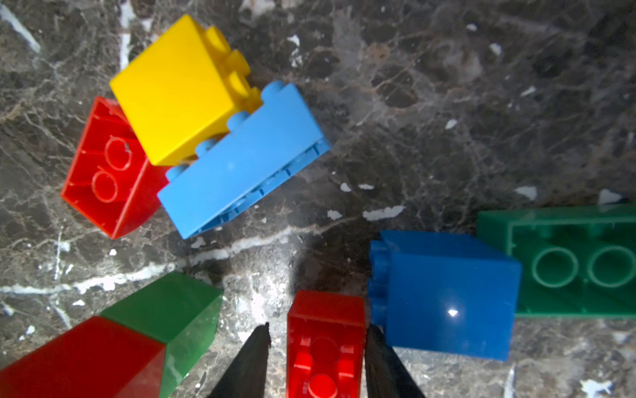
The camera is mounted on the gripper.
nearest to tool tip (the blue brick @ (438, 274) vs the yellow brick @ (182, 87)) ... the blue brick
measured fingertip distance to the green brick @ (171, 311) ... 0.064 metres
